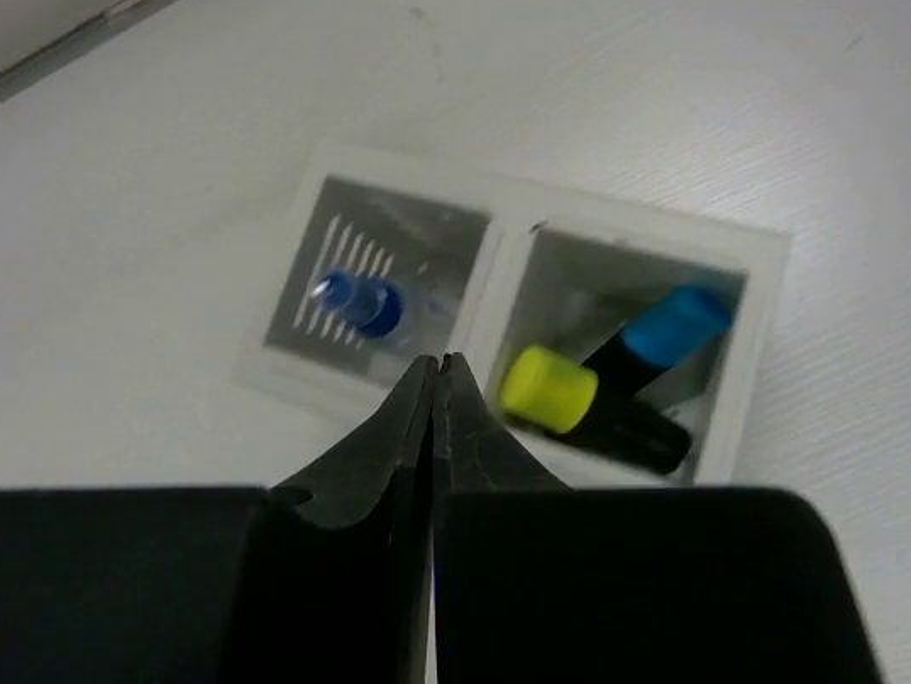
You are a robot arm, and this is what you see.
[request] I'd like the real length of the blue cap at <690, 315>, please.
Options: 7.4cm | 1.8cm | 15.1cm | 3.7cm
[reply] 3.7cm
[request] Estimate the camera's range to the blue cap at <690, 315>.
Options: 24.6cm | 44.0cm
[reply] 24.6cm
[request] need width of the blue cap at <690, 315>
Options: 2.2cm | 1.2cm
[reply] 2.2cm
